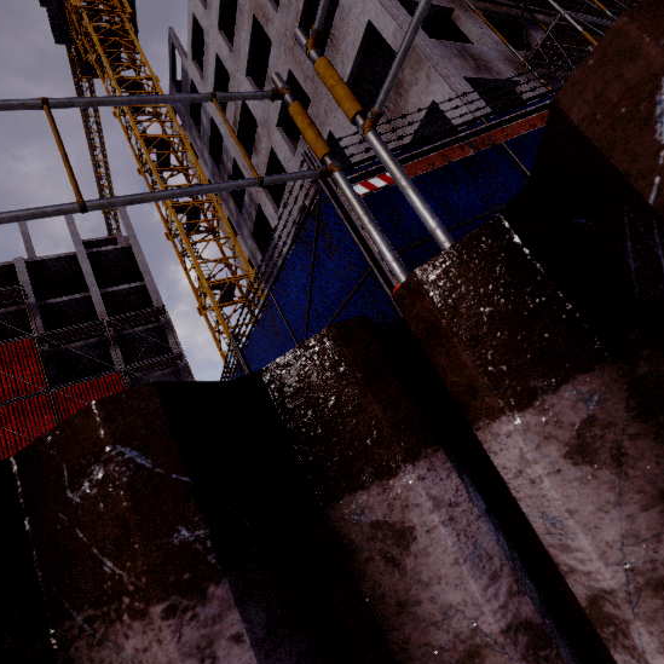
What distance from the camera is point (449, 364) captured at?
848 millimetres

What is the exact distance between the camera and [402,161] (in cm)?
370

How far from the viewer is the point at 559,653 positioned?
727mm

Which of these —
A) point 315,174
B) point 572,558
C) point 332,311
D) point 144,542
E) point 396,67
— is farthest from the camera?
point 332,311

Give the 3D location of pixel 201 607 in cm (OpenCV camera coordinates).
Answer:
(-20, 42, 59)

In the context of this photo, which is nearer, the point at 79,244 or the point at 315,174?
the point at 315,174

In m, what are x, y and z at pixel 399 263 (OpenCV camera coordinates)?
(0.27, -0.27, 1.51)

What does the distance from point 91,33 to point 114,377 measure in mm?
21232

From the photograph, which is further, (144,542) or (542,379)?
(542,379)

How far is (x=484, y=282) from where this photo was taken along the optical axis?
805mm

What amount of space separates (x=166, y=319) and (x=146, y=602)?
105ft

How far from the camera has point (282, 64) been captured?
17.8 meters

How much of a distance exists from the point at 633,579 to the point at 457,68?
14.1 m

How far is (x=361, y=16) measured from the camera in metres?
13.2

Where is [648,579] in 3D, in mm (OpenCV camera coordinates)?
(536, 419, 643)

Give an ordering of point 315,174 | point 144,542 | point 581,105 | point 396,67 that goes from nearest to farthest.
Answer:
point 581,105 → point 144,542 → point 396,67 → point 315,174

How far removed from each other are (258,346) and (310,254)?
7.80 feet

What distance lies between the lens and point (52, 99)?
1.42 metres

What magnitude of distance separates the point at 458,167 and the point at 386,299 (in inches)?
69.2

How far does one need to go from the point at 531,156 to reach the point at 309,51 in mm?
3631

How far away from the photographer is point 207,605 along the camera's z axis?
1.94ft

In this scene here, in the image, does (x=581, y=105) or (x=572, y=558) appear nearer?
(x=581, y=105)

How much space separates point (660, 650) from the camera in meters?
0.63
